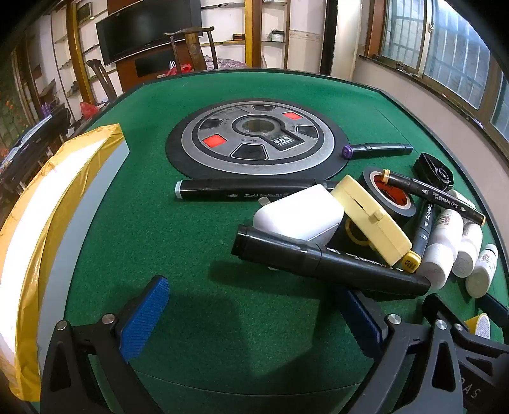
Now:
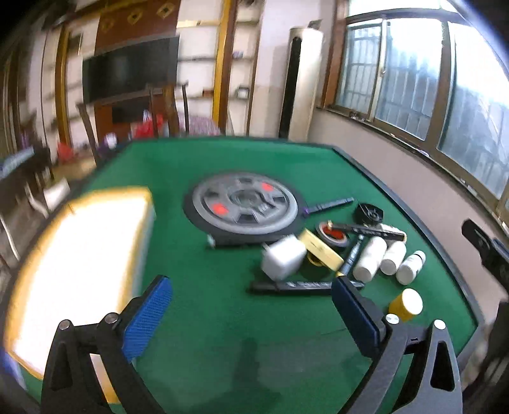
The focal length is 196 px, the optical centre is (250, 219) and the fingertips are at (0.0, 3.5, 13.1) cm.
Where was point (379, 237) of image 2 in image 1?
[454, 210]
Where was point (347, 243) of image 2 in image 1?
[413, 212]
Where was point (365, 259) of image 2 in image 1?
[438, 247]
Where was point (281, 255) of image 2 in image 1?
[290, 219]
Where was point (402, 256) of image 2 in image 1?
[478, 249]
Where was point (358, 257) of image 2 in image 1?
[428, 242]
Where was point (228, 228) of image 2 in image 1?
[217, 165]
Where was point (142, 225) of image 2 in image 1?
[93, 165]
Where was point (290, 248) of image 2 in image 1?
[313, 208]
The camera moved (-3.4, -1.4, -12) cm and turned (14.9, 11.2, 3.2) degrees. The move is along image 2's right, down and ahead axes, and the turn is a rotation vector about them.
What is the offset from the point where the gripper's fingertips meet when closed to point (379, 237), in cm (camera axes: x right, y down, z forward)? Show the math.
Match in image 1: (454, 210)
Lens distortion: too large to triangulate
Depth by eye ≈ 26.6 cm
Right of the camera ≈ 20.7 cm
Down from the camera ≈ 2.8 cm
From the fingertips = (right, down, depth) - fingertips = (20.7, 2.8, 26.6) - (0.0, 3.5, 13.1) = (20.7, -0.7, 13.5) cm
Would the fingertips close on that exact spot? no
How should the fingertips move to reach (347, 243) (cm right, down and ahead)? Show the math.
Match in image 1: (413, 212)
Lens distortion: too large to triangulate
Depth by eye ≈ 26.6 cm
Right of the camera ≈ 14.5 cm
Down from the camera ≈ 3.6 cm
From the fingertips = (right, down, depth) - fingertips = (14.5, 3.6, 26.6) - (0.0, 3.5, 13.1) = (14.5, 0.1, 13.5) cm
Would the fingertips close on that exact spot? no
